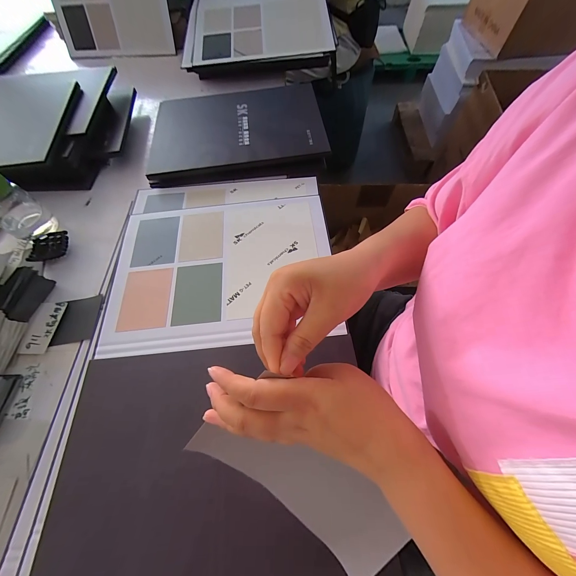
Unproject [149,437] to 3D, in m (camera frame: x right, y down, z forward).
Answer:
(-0.181, 0.195, 0.331)

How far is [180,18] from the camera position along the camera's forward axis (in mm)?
956

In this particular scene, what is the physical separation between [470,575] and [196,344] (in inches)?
13.74

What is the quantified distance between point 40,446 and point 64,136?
23.97 inches

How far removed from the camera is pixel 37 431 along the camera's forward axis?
35.3 centimetres

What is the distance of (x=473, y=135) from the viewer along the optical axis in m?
1.265

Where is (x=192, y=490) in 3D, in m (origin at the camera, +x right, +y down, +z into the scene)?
(-0.116, 0.245, 0.307)

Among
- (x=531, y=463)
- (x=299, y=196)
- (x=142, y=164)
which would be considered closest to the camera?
(x=531, y=463)

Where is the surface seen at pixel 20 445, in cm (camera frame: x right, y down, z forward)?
(-36.2, 21.3, 34.4)

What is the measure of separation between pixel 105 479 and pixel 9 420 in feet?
0.625

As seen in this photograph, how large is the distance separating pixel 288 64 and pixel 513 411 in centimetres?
89.2

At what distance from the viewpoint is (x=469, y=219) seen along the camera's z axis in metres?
0.202

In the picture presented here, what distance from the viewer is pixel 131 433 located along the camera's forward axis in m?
0.332

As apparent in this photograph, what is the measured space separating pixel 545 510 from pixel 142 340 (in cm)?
44.7

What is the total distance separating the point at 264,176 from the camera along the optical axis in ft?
1.798

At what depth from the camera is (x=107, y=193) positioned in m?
0.592

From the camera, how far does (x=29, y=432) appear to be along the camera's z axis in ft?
1.154

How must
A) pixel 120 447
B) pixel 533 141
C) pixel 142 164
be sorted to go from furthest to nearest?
pixel 142 164, pixel 120 447, pixel 533 141

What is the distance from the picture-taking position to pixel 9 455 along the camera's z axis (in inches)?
13.35

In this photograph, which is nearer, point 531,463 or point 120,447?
point 531,463

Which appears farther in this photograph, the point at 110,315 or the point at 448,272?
the point at 110,315

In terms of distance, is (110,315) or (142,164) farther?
(142,164)

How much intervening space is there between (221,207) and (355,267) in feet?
1.247
